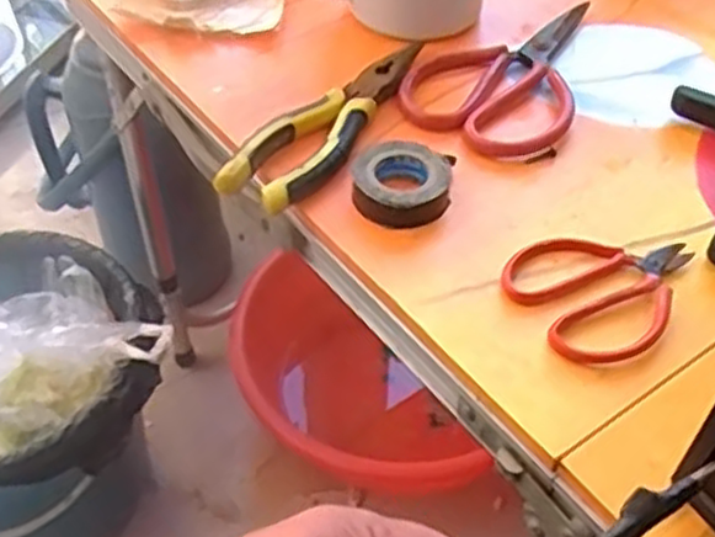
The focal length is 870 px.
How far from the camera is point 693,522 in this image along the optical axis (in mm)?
356

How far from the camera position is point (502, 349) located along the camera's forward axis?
41.6 cm

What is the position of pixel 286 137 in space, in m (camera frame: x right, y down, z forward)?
(-0.042, -0.077, 0.512)

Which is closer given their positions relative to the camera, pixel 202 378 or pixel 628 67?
pixel 628 67

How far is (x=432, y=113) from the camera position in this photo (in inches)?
21.18

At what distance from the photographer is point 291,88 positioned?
21.84 inches

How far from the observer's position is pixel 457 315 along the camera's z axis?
432 millimetres

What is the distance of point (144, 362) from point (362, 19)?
1.179 ft

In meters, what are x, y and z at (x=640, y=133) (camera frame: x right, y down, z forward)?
(0.177, -0.084, 0.533)

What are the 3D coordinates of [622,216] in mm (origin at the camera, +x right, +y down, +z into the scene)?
(149, -30, 483)

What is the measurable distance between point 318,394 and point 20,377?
0.40 m

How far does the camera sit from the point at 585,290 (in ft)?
1.43

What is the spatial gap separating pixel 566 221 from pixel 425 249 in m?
0.08

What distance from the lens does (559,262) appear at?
0.45 m

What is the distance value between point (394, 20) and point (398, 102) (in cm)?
9.8

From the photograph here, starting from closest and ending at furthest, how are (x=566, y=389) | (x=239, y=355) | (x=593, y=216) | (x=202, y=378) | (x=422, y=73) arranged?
(x=566, y=389) → (x=593, y=216) → (x=422, y=73) → (x=239, y=355) → (x=202, y=378)

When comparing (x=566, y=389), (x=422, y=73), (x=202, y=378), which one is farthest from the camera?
(x=202, y=378)

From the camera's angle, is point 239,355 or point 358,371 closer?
point 239,355

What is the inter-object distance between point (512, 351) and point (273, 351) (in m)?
0.69

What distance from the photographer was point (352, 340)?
3.582 ft

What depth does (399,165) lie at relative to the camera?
48.9cm

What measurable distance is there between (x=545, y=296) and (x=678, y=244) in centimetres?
8.5

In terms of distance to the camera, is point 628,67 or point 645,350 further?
point 628,67
